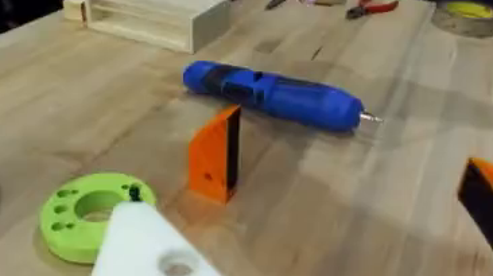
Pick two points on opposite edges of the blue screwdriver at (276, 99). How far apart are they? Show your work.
Real size ≈ 4.5 cm
Edges: (272, 116), (283, 75)
Apparent size = √((283 - 272)² + (116 - 75)²) = 42 px
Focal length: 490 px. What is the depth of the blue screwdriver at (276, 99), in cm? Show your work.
Distance from the camera = focal length · real size / apparent size = 490 · 4.5 / 42 = 52.5 cm
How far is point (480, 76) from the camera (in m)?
0.66
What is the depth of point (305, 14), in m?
0.83
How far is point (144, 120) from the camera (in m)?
0.53
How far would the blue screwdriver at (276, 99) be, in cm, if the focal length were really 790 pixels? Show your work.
Distance from the camera = focal length · real size / apparent size = 790 · 4.5 / 42 = 84.6 cm
